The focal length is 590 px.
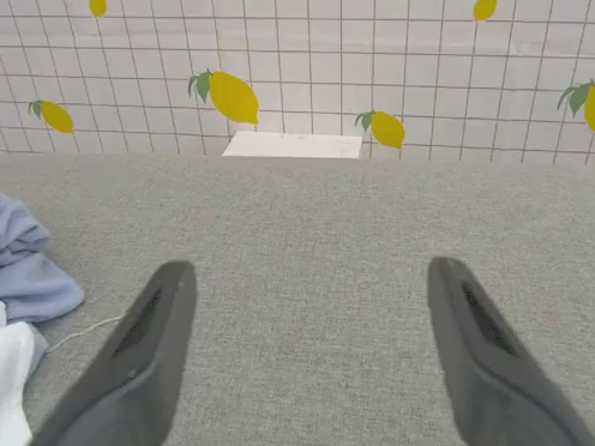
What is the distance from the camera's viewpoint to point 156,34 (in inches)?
37.12

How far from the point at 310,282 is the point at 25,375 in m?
0.15

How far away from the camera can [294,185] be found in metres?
0.42

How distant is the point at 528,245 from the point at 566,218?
0.04 metres

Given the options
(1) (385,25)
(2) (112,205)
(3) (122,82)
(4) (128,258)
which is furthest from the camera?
(3) (122,82)

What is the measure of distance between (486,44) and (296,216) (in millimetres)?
617

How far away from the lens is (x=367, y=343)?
0.919ft

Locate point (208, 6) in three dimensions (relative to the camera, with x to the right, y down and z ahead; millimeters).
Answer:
(-137, -334, 904)

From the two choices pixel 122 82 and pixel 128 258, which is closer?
pixel 128 258

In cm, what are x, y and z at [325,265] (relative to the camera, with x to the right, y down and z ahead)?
(1.6, 2.4, 33.3)

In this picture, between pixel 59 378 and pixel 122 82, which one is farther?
pixel 122 82

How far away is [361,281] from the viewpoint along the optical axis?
0.32 metres

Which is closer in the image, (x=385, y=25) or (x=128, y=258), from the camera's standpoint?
(x=128, y=258)

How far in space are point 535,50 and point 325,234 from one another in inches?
25.65

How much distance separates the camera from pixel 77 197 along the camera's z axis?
0.42m

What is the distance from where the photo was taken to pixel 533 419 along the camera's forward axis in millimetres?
71

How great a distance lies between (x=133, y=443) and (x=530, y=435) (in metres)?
0.05

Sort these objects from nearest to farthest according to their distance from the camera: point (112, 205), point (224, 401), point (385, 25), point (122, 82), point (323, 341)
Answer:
point (224, 401), point (323, 341), point (112, 205), point (385, 25), point (122, 82)

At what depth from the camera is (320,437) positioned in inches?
9.40

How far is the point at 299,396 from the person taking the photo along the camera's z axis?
0.26 m

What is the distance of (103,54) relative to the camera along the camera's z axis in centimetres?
97.8

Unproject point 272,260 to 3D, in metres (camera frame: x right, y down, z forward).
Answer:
(-0.014, 0.022, 0.339)

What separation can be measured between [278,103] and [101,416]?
3.055 feet
